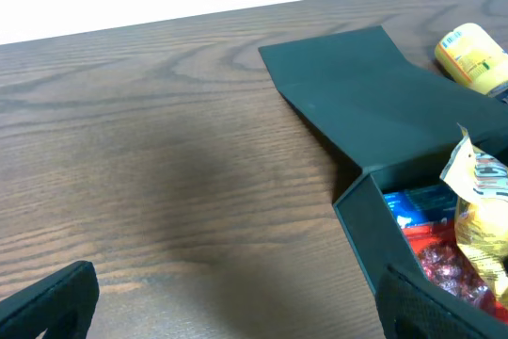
Prompt: Where would you grab the box at (384, 107), its right or left side, to pull it out toward the nearest side edge of the image? Return JSON.
Response: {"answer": "right"}

Prompt: If someone wants to set a spoon beside the plump yellow packet at (494, 213) on the side opposite the gripper, which side, left or right, in the camera's view should they use? Return JSON.
Response: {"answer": "right"}

Prompt: If the plump yellow packet at (494, 213) were removed, would the number of items to the right of the gripper, from the camera's view, go down? Return JSON.
Response: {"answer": "yes"}

